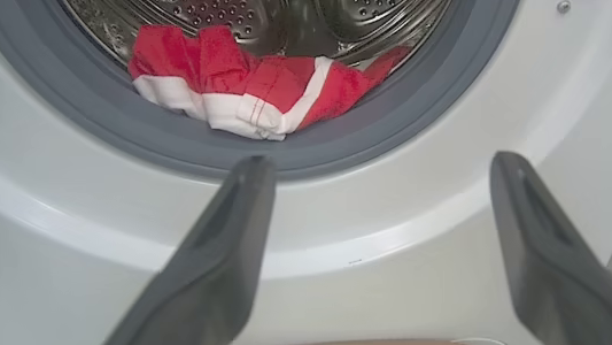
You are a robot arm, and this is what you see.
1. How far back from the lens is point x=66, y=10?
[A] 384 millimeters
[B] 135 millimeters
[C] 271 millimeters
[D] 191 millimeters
A
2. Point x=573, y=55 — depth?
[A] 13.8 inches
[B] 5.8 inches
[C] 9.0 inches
A
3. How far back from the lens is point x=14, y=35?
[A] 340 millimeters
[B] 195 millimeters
A
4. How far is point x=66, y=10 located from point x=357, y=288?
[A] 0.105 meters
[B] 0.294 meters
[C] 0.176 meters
B
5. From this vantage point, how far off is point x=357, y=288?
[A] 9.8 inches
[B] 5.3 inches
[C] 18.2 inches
C
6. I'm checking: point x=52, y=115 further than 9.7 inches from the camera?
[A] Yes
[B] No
A
